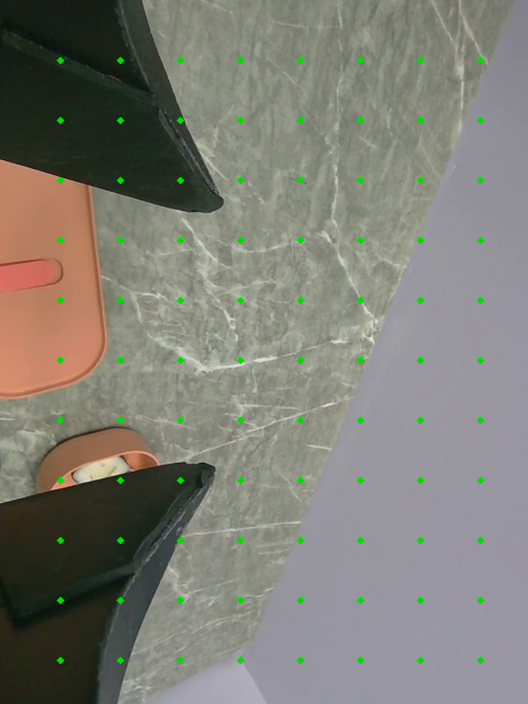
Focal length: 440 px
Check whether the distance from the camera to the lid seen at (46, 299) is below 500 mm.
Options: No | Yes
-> Yes
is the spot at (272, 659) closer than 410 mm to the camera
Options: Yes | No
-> No
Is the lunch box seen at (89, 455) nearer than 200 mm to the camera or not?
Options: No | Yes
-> No
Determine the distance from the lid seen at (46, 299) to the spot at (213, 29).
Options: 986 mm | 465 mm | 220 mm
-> 220 mm
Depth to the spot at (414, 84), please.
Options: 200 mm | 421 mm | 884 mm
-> 421 mm
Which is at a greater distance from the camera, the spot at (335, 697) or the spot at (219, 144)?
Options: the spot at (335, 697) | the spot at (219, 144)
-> the spot at (335, 697)
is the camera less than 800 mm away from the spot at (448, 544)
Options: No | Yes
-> Yes
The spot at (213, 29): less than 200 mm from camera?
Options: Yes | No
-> No
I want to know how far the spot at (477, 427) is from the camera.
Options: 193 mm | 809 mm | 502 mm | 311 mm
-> 502 mm
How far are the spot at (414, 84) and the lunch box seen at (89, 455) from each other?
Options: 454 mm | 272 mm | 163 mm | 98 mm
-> 454 mm
